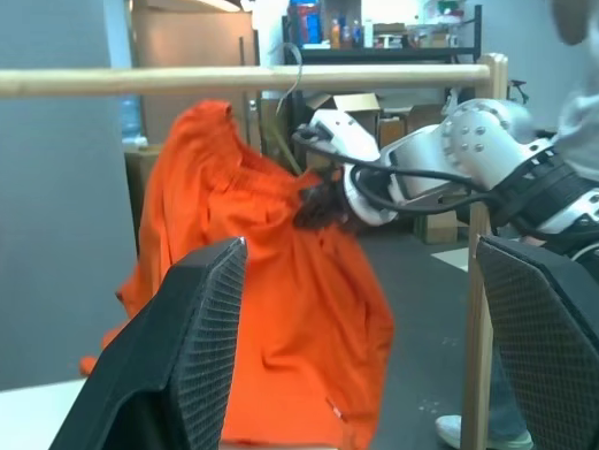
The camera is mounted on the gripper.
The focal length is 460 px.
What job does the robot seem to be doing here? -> Hanging clothing on a rack
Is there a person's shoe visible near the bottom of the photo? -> Yes, a light-coloured shoe is visible at the lower right.
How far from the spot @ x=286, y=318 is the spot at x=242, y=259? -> 35.5 cm
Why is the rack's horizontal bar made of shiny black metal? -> It isn't; the bar looks like pale wood.
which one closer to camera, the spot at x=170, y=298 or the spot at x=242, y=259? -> the spot at x=170, y=298
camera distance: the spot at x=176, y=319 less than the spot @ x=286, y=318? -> yes
